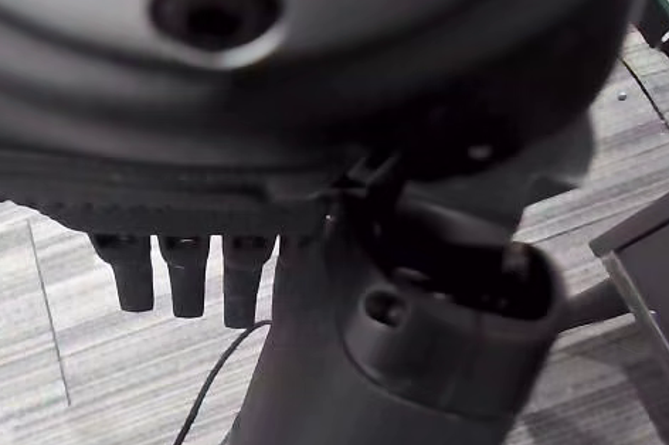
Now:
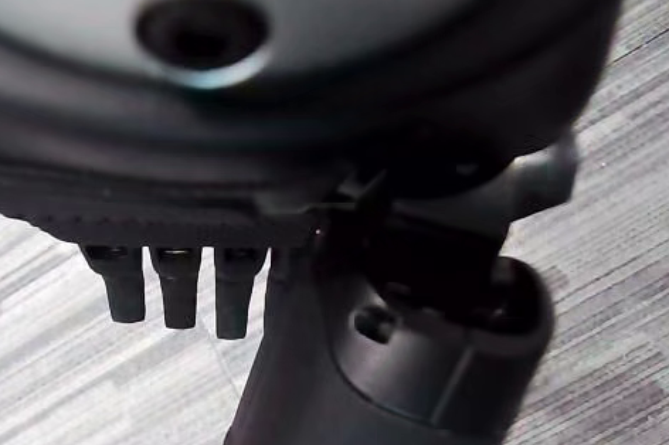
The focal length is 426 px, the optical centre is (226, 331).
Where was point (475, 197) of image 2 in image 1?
on the gripper
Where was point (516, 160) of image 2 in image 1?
on the gripper
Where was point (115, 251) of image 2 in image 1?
on the gripper
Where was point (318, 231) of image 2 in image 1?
on the gripper
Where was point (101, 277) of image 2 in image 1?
moved
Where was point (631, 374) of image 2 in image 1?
out of view
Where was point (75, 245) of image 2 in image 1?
moved
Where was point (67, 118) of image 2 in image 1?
on the gripper
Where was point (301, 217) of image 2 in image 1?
on the gripper
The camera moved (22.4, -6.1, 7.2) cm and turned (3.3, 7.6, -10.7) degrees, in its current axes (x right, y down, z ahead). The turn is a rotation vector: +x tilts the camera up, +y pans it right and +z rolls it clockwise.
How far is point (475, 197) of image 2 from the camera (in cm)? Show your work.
Same point in image 1: it moves with the camera, so can't triangulate
Depth ≈ 6.7 cm
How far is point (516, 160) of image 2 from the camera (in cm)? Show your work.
Same point in image 1: it moves with the camera, so can't triangulate
Depth ≈ 6.0 cm
